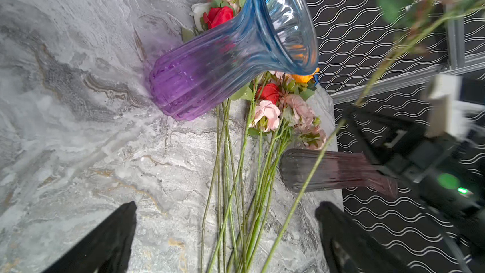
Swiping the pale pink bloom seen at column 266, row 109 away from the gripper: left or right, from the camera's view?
right
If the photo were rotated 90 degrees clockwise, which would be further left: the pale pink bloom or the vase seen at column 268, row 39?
the pale pink bloom
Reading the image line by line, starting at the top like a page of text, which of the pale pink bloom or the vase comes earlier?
the vase
